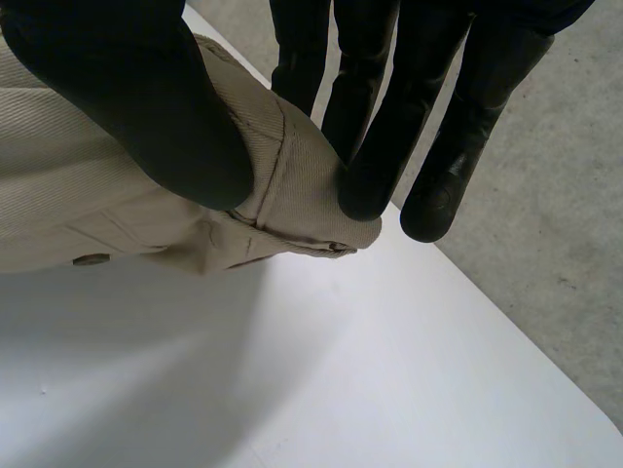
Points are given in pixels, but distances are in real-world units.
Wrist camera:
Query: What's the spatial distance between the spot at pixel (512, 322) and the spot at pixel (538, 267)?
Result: 4.2 inches
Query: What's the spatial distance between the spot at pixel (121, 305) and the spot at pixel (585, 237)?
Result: 25.2 inches
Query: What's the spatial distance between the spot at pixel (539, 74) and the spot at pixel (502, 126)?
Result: 3.4 inches
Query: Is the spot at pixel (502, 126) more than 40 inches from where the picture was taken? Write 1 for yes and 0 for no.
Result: 0
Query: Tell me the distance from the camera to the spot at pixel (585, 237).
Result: 22.8 inches
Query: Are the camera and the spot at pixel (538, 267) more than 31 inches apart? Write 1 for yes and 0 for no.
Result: 0
